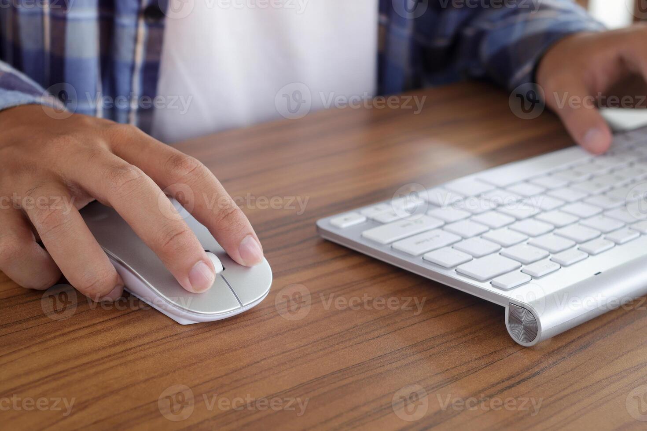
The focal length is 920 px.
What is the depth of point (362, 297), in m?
0.43
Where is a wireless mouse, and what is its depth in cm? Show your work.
Pixel: (161, 280)
Endpoints: (81, 213), (257, 304)
Span in the image = sqrt((257 - 81)^2 + (304 - 213)^2) = 198 px
Real span ≈ 9.0 cm
Depth = focal length * real span / span in the image = 920 * 9.0 / 198 = 41.8 cm
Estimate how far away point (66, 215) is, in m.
0.42
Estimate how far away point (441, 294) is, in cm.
43.1
